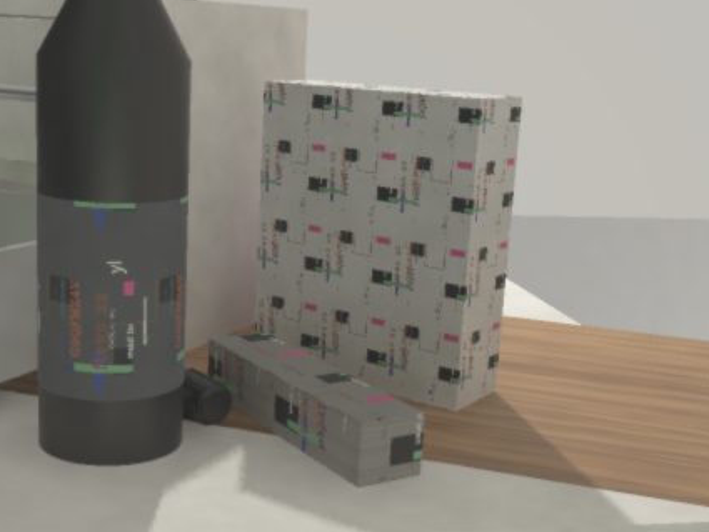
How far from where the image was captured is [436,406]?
78.3 cm

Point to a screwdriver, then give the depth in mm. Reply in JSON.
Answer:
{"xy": [206, 397], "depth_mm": 708}

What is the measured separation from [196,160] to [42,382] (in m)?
0.260

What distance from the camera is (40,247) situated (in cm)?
63.8

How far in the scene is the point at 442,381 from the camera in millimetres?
777

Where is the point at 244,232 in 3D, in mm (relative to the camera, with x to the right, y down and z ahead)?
(-93, -28, 939)

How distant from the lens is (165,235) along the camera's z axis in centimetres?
63.5

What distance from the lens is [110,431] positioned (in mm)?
641

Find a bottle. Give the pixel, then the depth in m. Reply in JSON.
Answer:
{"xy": [112, 210], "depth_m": 0.615}

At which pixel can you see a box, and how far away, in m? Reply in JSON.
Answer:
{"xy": [387, 232], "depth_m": 0.785}

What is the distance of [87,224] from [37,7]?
0.288 meters

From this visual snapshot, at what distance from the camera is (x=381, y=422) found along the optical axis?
0.635m

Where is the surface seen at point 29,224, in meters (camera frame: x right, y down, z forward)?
(-0.277, -0.036, 0.945)

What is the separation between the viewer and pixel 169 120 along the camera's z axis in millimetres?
623

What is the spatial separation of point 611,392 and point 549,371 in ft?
0.200

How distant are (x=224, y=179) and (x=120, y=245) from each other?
0.286 meters

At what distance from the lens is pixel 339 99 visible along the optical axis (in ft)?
2.599
